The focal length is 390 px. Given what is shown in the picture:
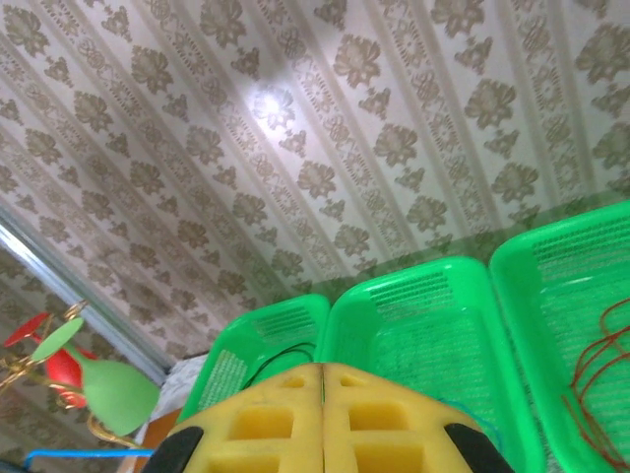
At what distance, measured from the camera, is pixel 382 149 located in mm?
595

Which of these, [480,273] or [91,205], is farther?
[91,205]

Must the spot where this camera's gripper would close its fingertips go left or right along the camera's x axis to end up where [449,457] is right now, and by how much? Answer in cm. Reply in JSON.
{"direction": "right", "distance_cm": 1.8}

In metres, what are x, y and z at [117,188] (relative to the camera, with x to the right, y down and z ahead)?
(-0.376, -0.089, 0.717)

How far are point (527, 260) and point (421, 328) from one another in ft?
0.66

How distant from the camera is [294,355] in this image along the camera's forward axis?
30.22 inches

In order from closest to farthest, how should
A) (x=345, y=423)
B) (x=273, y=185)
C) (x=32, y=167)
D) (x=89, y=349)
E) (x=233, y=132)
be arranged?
(x=345, y=423), (x=233, y=132), (x=273, y=185), (x=32, y=167), (x=89, y=349)

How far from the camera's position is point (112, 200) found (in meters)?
0.73

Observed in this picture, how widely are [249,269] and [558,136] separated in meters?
0.58

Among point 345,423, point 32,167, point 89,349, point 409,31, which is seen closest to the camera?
point 345,423

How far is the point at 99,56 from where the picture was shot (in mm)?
578

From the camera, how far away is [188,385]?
878 millimetres

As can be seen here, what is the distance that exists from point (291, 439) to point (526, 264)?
61.4cm

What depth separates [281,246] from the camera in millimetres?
737

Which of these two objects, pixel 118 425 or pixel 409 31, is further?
pixel 118 425

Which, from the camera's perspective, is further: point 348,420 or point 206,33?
point 206,33

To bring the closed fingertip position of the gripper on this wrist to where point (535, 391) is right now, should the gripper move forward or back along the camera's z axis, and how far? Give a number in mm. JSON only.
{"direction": "forward", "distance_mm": 302}

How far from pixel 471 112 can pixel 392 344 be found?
394 mm

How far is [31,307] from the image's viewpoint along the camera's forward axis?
0.80 m

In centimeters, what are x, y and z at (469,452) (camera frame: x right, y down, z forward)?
(2.2, 3.2, 5.6)

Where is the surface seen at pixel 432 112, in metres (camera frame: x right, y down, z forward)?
(0.165, -0.178, 0.552)

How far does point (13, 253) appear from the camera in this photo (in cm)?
79.9

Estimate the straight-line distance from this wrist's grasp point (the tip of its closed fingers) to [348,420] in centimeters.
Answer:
2.6

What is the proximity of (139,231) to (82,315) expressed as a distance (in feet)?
0.96

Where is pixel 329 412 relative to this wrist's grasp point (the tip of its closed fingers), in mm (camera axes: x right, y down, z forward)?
(1, -4, -25)

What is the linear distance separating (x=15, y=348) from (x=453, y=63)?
36.72 inches

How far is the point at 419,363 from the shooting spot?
1.997ft
